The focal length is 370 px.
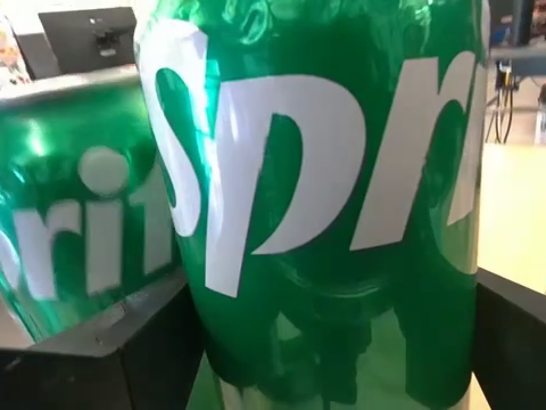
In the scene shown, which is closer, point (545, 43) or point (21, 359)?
point (21, 359)

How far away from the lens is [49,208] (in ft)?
0.273

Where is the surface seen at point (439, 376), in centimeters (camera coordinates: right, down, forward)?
(3.5, 3.6, 7.4)

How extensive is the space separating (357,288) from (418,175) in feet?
0.073

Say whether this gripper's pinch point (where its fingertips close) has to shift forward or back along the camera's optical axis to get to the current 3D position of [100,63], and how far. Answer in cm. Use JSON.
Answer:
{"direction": "forward", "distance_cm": 256.5}

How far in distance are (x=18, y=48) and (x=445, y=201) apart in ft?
15.027

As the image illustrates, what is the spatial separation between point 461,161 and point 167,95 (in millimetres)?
52

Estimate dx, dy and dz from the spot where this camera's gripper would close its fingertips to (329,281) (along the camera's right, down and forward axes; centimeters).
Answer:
(-0.7, -0.7, -4.4)

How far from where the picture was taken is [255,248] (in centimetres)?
6.6

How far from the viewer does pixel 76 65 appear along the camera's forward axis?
2.580m

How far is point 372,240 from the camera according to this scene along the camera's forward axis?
6.3 centimetres

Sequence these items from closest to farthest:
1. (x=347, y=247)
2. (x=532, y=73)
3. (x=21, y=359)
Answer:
(x=21, y=359)
(x=347, y=247)
(x=532, y=73)

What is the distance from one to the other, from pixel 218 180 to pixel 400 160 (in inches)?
1.22

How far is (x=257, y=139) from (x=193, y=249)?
2.7cm

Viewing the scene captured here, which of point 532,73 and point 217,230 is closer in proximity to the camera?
point 217,230

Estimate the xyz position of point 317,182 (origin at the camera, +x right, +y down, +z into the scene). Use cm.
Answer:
(0.7, -0.4, 6.0)

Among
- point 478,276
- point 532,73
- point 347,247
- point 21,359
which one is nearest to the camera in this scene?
point 21,359

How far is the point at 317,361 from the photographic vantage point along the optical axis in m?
0.070

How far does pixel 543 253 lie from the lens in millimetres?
188

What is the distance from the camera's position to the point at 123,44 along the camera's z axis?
8.979 ft

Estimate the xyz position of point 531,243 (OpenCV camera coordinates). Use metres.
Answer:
(0.146, 0.022, 0.198)

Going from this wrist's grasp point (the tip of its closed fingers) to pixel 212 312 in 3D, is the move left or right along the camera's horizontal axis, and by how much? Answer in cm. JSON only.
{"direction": "left", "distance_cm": 3.0}

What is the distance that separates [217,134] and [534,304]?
69mm

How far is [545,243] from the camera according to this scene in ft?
0.641

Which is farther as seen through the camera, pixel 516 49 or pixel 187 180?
pixel 516 49

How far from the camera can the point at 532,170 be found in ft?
0.917

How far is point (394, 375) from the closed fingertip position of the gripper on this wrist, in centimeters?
4.1
